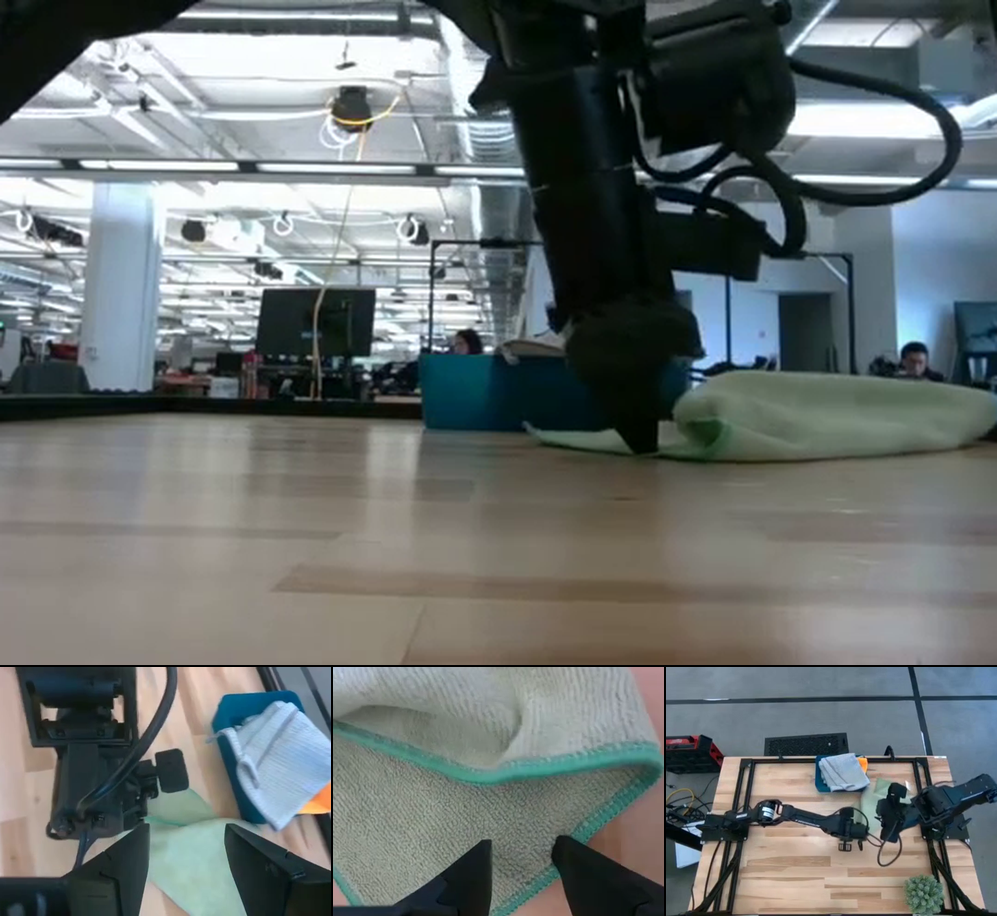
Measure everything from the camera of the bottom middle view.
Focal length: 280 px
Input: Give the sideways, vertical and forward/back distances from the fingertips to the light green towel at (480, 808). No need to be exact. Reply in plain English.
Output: Getting the fingertips onto the light green towel at (480, 808) requires moving 2 centimeters left, 1 centimeter up and 1 centimeter forward.
